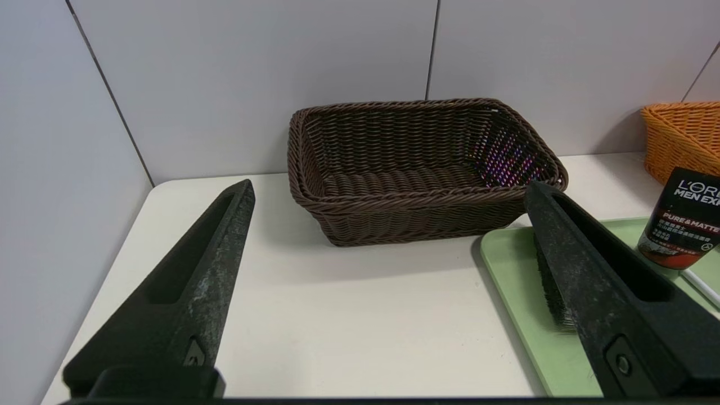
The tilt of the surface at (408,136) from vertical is 6°.
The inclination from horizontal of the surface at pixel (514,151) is 77°.
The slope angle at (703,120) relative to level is 71°.
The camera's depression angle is 41°.
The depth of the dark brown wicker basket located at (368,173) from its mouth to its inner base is 0.094 meters.
